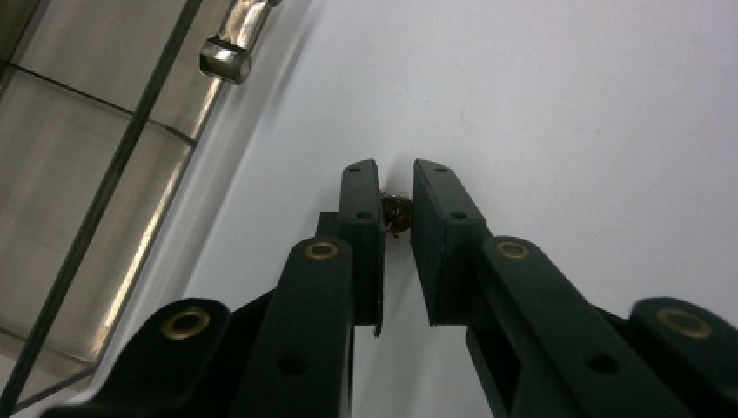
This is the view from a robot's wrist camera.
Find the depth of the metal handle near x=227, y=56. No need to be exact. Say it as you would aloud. ten centimetres
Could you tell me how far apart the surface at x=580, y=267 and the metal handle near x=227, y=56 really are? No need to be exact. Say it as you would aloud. twelve centimetres
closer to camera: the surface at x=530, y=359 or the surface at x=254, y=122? the surface at x=530, y=359
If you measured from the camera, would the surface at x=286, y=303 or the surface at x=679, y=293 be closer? the surface at x=286, y=303
